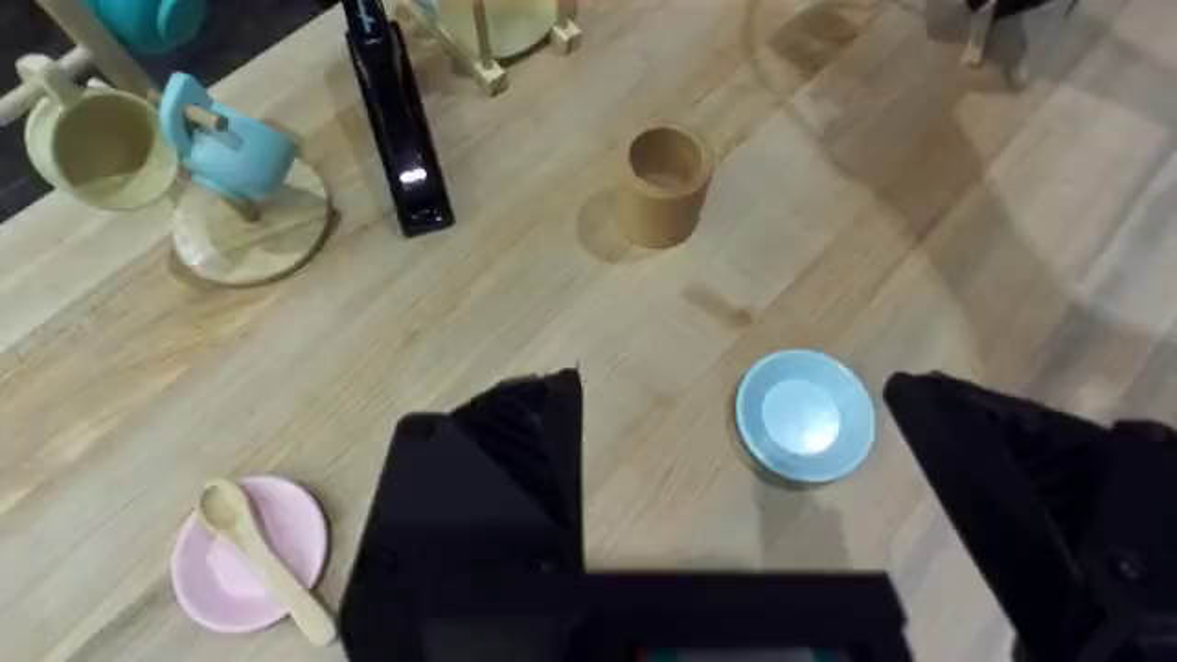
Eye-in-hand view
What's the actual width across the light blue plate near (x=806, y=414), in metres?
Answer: 0.081 m
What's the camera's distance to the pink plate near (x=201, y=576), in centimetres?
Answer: 34.9 cm
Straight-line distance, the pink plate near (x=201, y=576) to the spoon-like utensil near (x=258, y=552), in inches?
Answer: 1.4 in
